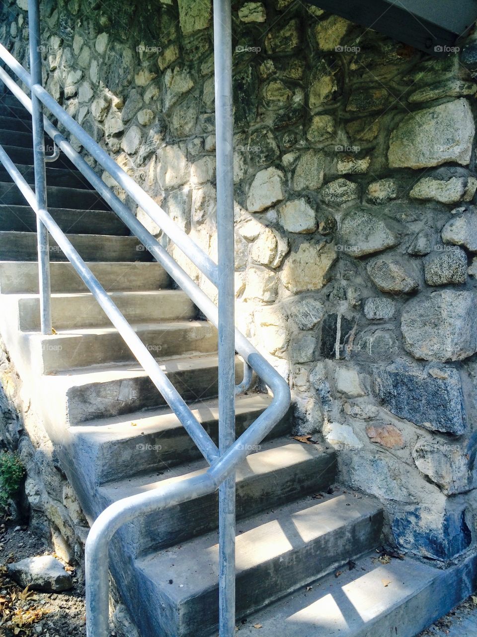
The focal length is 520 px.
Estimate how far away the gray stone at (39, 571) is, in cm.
189.4
